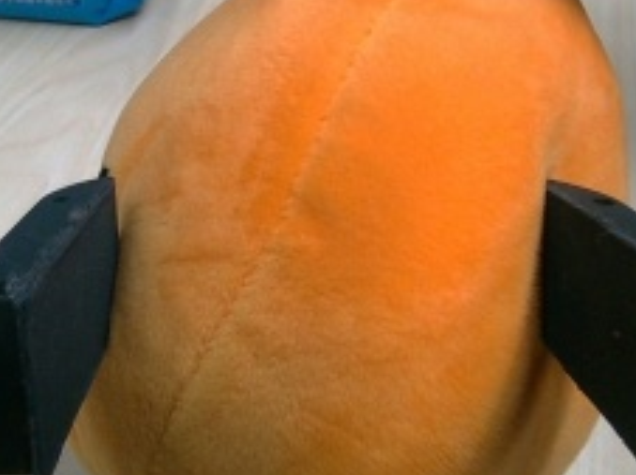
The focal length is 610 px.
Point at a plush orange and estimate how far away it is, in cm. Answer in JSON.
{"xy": [330, 380], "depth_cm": 7.5}
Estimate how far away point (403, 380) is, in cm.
7.5
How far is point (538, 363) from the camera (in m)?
0.088
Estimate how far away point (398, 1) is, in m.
0.089
